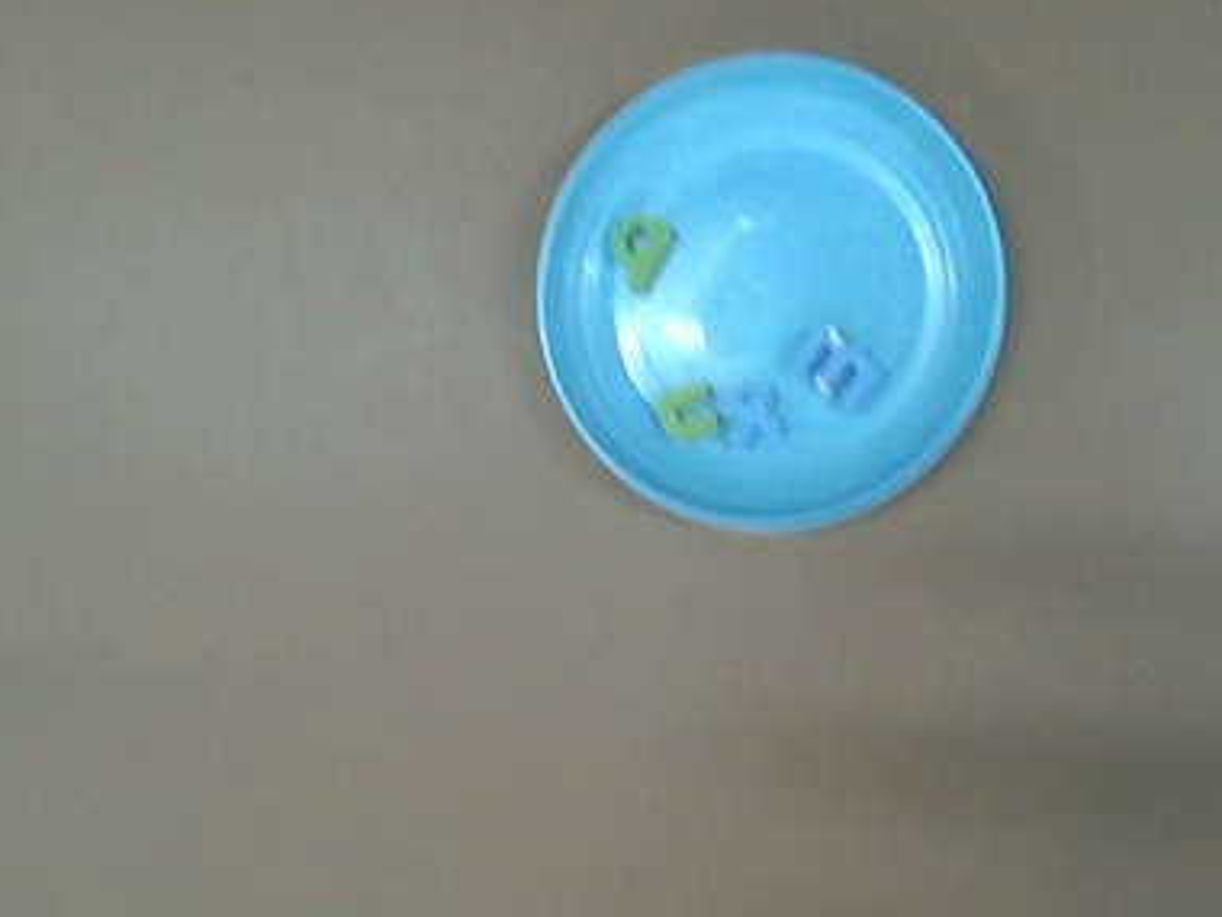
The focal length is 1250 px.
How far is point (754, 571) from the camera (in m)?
0.576
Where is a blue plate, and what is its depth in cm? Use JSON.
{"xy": [873, 165], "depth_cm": 54.0}
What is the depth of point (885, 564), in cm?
57.0
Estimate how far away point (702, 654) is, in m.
0.584
